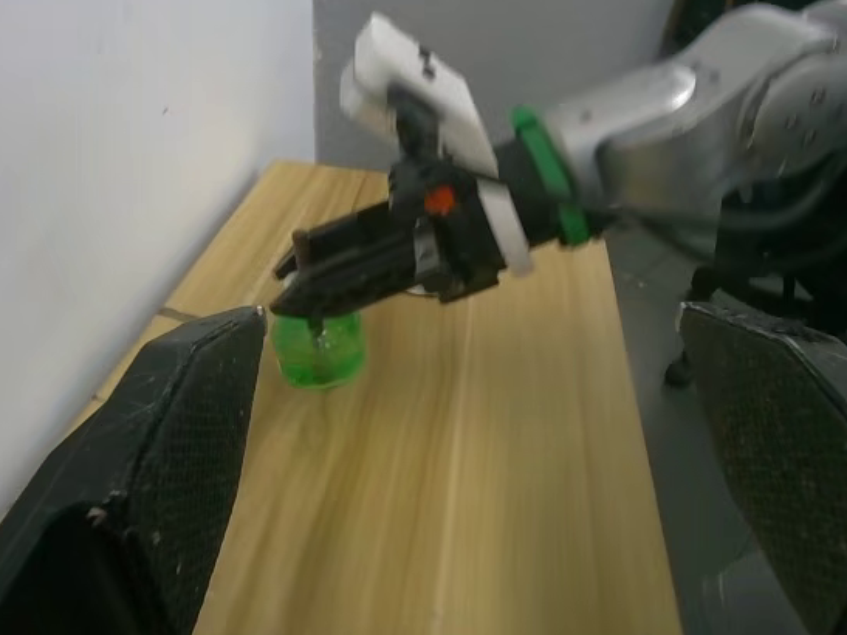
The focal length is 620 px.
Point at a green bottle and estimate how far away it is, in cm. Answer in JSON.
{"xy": [319, 355], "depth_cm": 32.1}
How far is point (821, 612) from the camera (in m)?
0.069
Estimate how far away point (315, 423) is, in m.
0.323
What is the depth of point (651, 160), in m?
0.248
